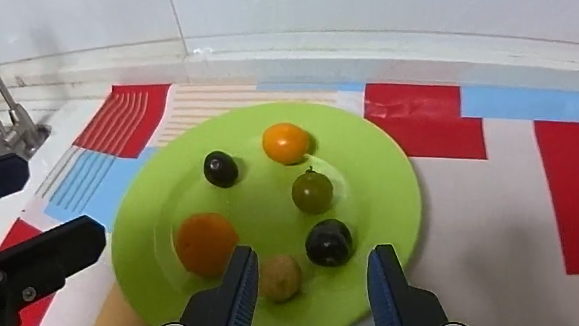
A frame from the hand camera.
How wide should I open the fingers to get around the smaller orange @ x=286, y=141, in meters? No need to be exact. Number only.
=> 0.04
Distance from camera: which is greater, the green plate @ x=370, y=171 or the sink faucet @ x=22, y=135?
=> sink faucet
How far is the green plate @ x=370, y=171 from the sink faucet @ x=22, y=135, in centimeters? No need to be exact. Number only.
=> 42
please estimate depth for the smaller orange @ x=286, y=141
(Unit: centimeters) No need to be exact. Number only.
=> 31
